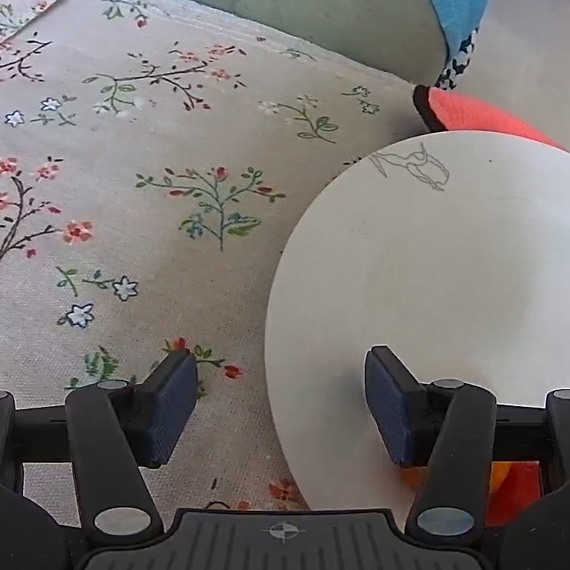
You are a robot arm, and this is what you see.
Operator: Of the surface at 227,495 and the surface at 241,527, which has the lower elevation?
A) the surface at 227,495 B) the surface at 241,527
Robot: A)
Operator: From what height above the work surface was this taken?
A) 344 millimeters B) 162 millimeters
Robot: B)
